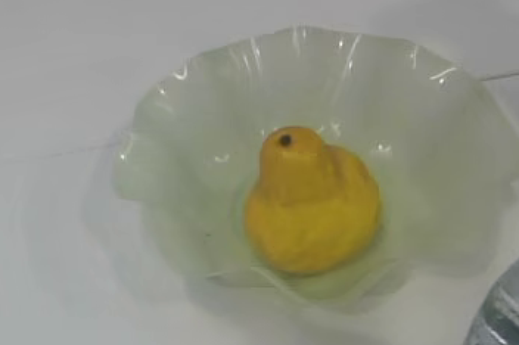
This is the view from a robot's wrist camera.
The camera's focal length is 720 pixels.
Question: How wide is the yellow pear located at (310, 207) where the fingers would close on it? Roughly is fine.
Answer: Looks like 7cm.

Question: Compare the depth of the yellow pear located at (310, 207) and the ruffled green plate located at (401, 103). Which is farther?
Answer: Farther: the ruffled green plate

